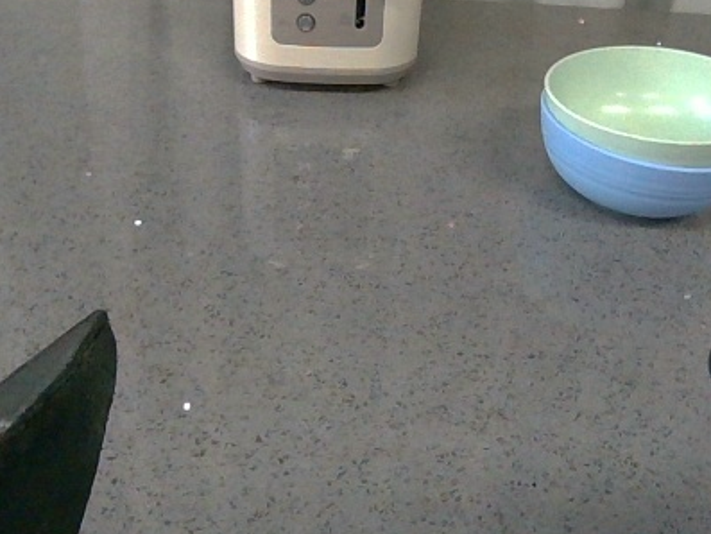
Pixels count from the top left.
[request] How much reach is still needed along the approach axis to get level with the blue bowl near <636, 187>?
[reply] That'd be 0.280 metres.
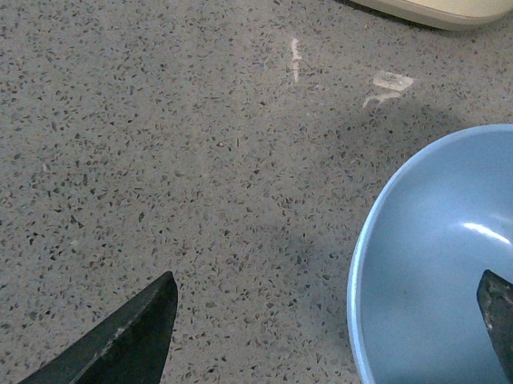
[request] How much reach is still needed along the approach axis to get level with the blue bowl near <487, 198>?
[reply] That'd be 0.071 metres.
